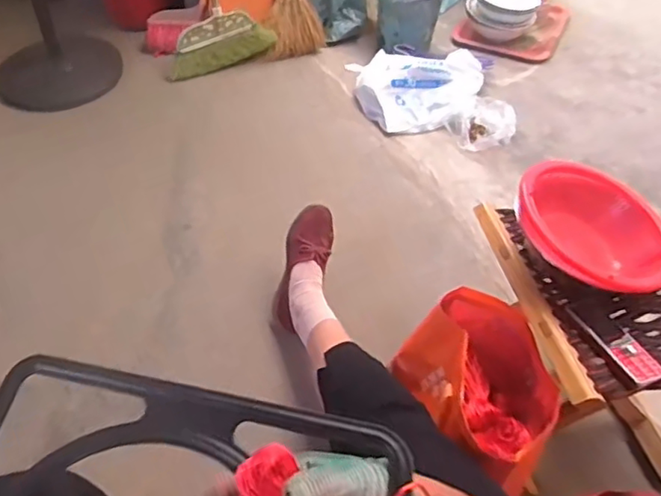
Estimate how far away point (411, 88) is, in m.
1.679
